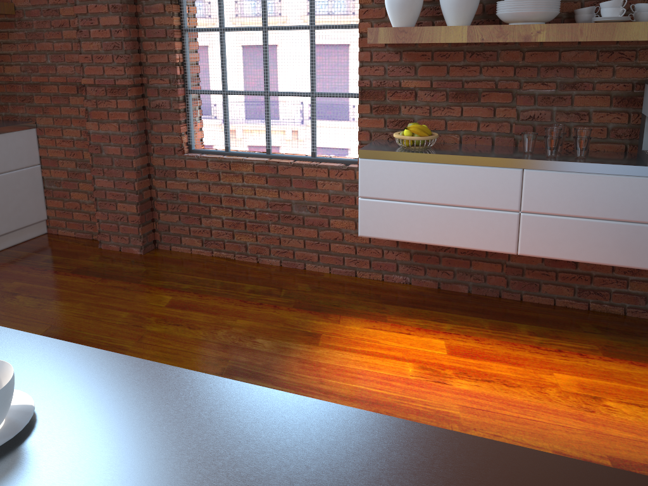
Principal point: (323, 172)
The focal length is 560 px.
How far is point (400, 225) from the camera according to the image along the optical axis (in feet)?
9.51

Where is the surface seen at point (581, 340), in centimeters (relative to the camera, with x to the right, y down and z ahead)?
(124, 80, 268)

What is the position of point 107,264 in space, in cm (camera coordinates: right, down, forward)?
(-143, 60, 368)

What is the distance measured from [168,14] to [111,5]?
0.36m

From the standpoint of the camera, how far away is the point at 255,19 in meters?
6.90

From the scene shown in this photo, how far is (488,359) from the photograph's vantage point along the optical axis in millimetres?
2523

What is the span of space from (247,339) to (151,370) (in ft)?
6.30

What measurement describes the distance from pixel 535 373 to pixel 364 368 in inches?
29.1

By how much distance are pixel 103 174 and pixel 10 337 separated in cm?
302

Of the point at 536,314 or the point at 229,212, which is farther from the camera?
the point at 229,212

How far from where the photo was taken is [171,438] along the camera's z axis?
72 centimetres

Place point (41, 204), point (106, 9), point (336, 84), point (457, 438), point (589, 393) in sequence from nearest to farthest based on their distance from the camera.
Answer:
point (457, 438) → point (589, 393) → point (106, 9) → point (41, 204) → point (336, 84)

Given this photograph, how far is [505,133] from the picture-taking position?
2.95m

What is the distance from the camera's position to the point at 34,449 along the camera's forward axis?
0.70 metres

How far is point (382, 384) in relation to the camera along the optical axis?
7.70ft

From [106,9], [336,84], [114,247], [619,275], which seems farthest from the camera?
[336,84]

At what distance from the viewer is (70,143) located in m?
4.04

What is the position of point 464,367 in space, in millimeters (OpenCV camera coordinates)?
(623, 861, 2465)

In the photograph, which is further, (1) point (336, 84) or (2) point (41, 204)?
(1) point (336, 84)

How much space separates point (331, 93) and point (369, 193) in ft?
2.43

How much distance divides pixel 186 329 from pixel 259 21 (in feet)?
16.0

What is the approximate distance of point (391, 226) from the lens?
2.92 m

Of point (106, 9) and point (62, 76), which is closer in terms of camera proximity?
point (106, 9)
